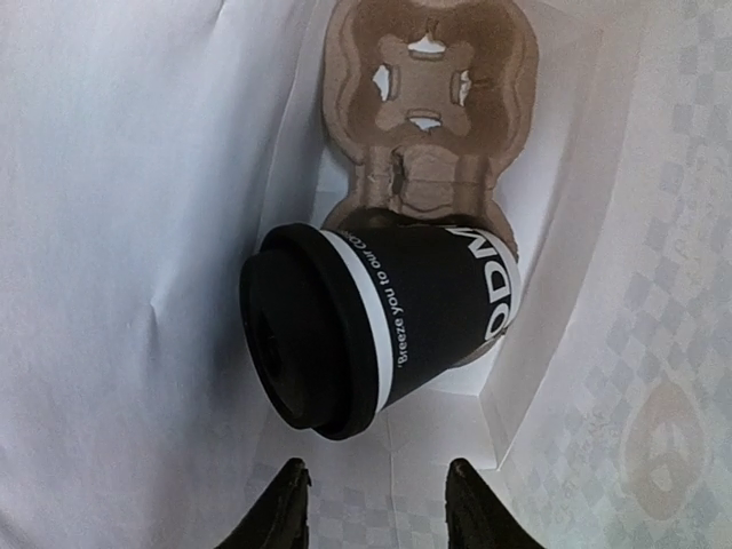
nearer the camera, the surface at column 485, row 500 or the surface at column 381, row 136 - the surface at column 485, row 500
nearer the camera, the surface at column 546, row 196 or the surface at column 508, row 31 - the surface at column 508, row 31
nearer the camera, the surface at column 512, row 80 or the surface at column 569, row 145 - the surface at column 512, row 80
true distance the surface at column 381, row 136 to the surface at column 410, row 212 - 1.4 in
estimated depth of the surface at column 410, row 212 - 6.7 in
